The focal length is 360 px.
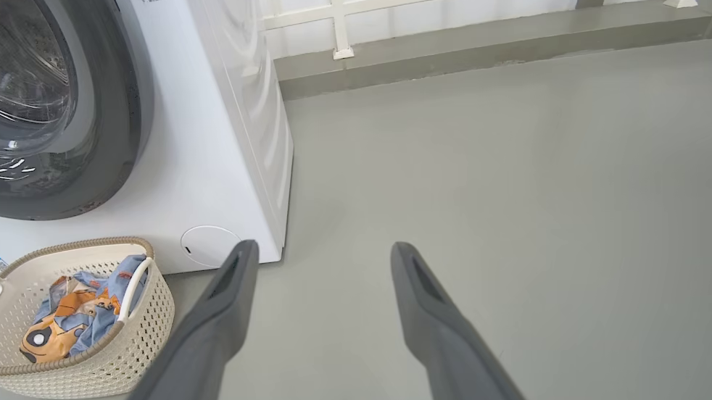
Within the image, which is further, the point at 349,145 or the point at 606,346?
the point at 349,145

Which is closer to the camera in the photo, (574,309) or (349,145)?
(574,309)

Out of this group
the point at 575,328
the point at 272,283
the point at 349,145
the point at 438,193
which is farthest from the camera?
the point at 349,145

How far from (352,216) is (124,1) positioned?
1.643 ft

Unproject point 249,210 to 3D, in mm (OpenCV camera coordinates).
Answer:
(-163, 17, 533)

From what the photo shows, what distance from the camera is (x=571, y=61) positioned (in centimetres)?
108.3

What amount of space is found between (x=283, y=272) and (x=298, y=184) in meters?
0.25

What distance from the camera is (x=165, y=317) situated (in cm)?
52.3

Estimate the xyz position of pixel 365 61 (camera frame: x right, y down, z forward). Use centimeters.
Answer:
(3.0, -44.7, 115.3)

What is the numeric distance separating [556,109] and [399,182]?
45.1 cm

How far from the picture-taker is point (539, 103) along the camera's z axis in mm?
935

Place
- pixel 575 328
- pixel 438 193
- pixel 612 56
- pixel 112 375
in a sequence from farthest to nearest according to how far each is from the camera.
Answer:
pixel 612 56
pixel 438 193
pixel 575 328
pixel 112 375

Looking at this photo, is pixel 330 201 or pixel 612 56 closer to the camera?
pixel 330 201

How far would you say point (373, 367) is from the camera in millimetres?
474

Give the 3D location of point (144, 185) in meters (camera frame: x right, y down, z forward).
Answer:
(-0.308, -0.021, 0.485)

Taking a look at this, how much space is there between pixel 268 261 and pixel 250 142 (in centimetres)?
23.4

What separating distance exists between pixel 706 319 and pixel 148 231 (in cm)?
78.3

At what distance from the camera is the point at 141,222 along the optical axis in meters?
0.53

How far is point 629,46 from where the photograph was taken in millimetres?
1103

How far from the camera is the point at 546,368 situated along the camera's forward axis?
0.45m

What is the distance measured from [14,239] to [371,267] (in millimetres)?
611

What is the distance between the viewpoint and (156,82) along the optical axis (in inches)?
15.52

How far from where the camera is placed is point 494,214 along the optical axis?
66.6 cm
